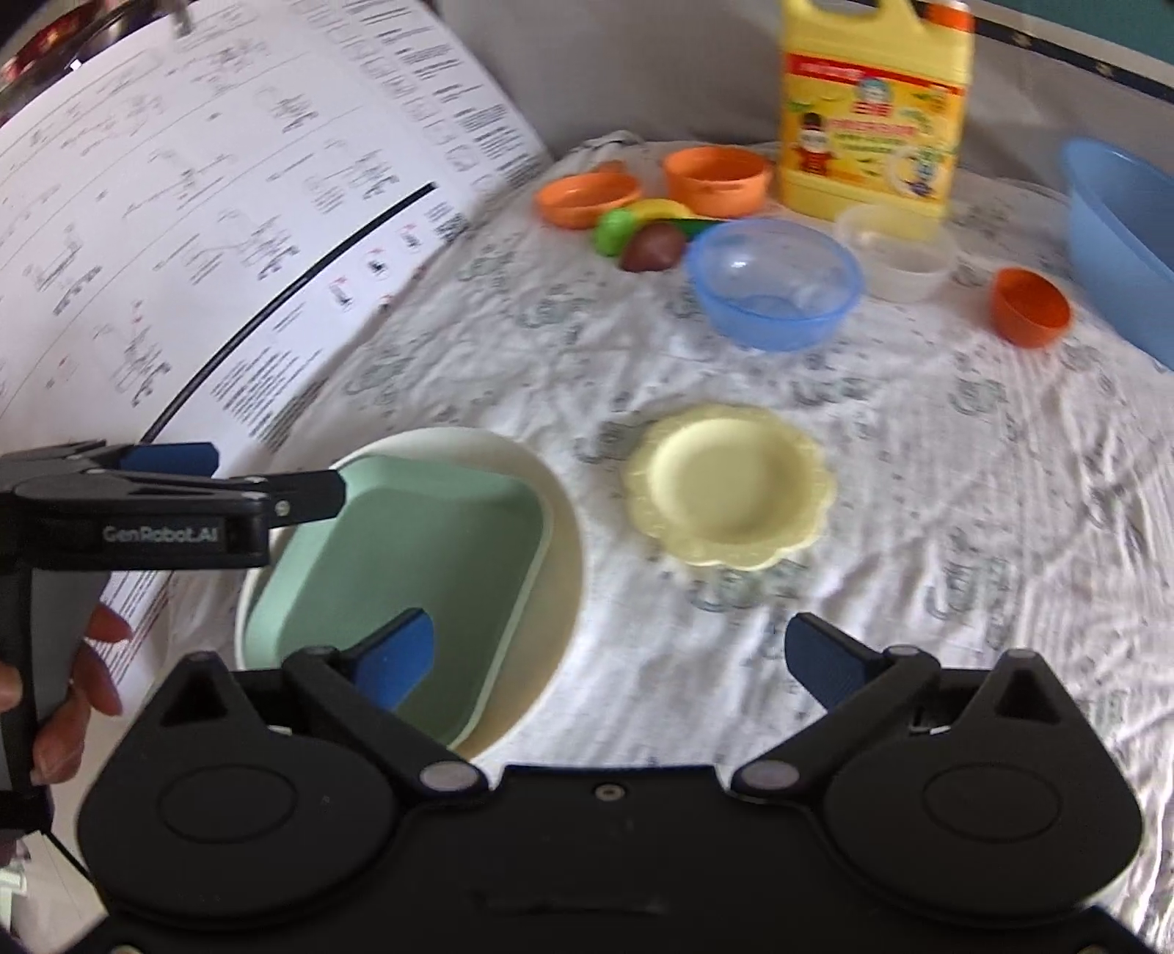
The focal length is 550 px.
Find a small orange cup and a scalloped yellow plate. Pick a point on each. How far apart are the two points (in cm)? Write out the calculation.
Small orange cup: at (1028, 305), depth ≈ 29.1 cm
Scalloped yellow plate: at (723, 489), depth ≈ 25.8 cm
Offset across the image ≈ 28.0 cm
Depth offset = 29.1 - 25.8 = 3.3 cm
Straight-line distance = sqrt(offset across the image^2 + depth offset^2) = sqrt(28.0^2 + 3.3^2) = 28.2 cm
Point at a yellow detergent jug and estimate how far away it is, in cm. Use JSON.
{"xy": [874, 118], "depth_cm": 30.6}
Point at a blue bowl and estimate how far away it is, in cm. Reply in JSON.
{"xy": [775, 283], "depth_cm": 34.3}
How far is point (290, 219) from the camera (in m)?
0.39
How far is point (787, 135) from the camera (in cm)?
36.1
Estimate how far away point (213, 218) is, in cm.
34.1
